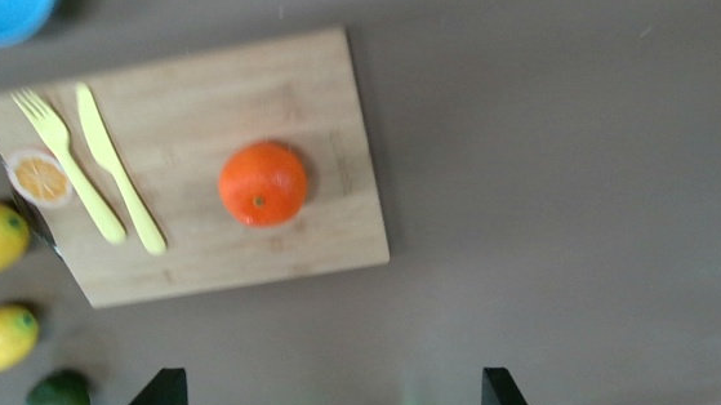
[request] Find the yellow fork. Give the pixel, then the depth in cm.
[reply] (59, 152), 44.3 centimetres
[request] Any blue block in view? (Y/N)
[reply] N
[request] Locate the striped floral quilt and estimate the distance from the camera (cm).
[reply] I don't see any striped floral quilt in this image.
